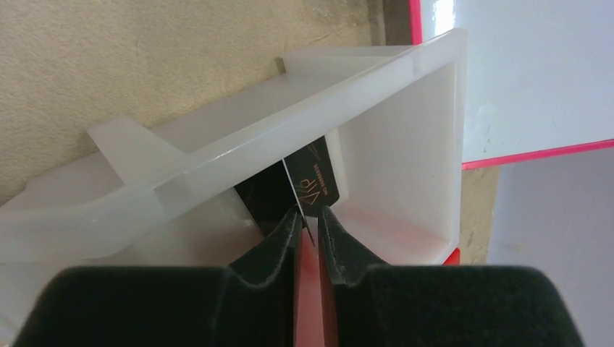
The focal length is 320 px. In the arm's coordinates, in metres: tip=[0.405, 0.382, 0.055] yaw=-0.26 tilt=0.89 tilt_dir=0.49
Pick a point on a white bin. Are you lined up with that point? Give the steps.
White bin: at (139, 206)
Going straight down, the gripper lands at: (275, 194)
Gap right in the picture: about -0.077 m
Gap up in the picture: about 0.038 m (as if seen from straight overhead; perspective puts the point's pixel below the landing spot)
Picture right, in the arm's axes = (cos(yaw), sin(yaw)) = (cos(-0.26), sin(-0.26)) = (0.966, -0.257)
Picture up, in the arm's axes = (-sin(yaw), cos(yaw)) = (0.257, 0.966)
Move = gap right * picture right + gap up * picture up = -0.077 * (0.966, -0.257) + 0.038 * (0.257, 0.966) = (-0.065, 0.056) m
Goal = tip + move = (0.405, 0.382) + (-0.065, 0.056) = (0.340, 0.438) m
Distance to move = sqrt((-0.065)^2 + 0.056^2) = 0.086 m
Lined up (within 0.02 m)? 0.086 >= 0.02, so no
